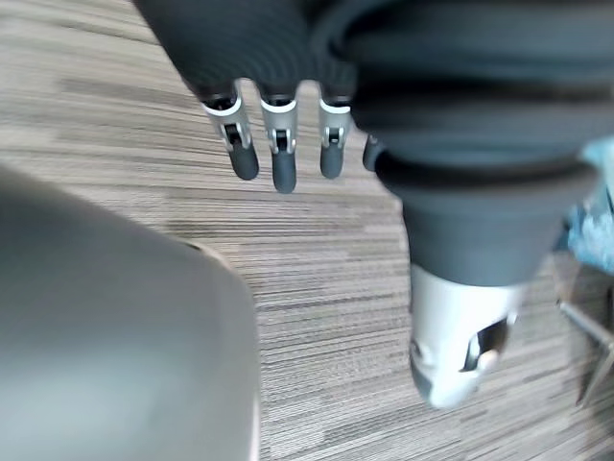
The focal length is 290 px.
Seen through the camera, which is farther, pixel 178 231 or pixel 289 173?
pixel 178 231

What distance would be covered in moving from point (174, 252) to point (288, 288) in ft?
1.612

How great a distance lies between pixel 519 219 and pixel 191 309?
0.118 m

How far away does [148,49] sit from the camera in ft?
1.922

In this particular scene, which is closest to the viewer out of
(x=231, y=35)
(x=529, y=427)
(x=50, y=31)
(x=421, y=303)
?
(x=231, y=35)

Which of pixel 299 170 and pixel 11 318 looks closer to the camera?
pixel 11 318

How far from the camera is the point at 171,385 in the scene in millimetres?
104

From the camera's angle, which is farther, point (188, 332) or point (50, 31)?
point (50, 31)

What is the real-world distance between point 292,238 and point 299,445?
41.1 cm

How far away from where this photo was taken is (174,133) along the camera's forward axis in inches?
22.79

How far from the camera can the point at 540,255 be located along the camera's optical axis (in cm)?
7.2

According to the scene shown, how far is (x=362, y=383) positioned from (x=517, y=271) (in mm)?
652

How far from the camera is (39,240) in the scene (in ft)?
0.287

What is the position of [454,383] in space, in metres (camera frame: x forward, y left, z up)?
(0.100, -0.047, -0.050)

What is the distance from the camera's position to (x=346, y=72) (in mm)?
60

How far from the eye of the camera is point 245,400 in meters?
0.131

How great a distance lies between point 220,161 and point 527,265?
2.006 feet

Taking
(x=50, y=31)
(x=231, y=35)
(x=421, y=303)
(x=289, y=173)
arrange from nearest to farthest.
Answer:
1. (x=231, y=35)
2. (x=421, y=303)
3. (x=289, y=173)
4. (x=50, y=31)

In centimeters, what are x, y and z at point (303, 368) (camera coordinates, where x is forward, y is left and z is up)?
(59.9, 2.5, -26.7)

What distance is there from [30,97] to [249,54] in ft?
2.213

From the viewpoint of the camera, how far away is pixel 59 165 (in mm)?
497

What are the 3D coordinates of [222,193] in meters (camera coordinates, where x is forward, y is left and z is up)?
(0.595, 0.193, 0.093)

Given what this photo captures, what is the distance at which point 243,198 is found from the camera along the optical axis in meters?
0.610
